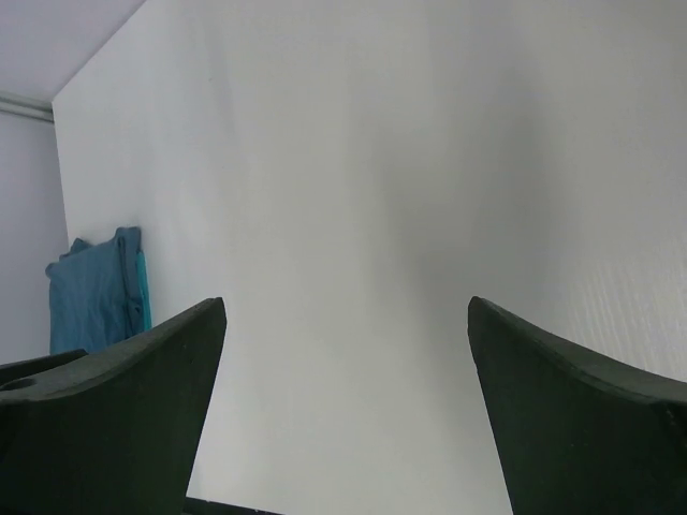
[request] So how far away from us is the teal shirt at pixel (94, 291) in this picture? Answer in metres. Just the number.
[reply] 0.635
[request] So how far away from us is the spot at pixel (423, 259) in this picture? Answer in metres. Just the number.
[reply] 0.369
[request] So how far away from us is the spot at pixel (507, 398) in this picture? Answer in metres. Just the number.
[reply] 0.112
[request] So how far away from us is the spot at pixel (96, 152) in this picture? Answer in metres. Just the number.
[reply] 0.708
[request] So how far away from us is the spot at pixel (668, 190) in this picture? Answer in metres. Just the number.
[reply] 0.269
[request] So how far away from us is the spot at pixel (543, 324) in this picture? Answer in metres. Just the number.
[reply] 0.313
